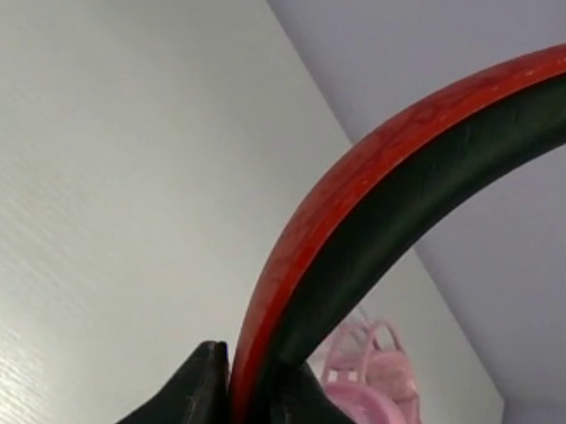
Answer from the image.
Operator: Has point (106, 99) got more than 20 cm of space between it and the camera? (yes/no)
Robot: yes
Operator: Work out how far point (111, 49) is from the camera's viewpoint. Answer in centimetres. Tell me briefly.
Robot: It's 42.9 cm away.
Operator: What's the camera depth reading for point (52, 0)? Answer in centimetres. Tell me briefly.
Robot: Depth: 39.7 cm.
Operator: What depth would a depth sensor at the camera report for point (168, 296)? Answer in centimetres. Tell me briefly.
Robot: Point (168, 296) sits about 44.2 cm away.
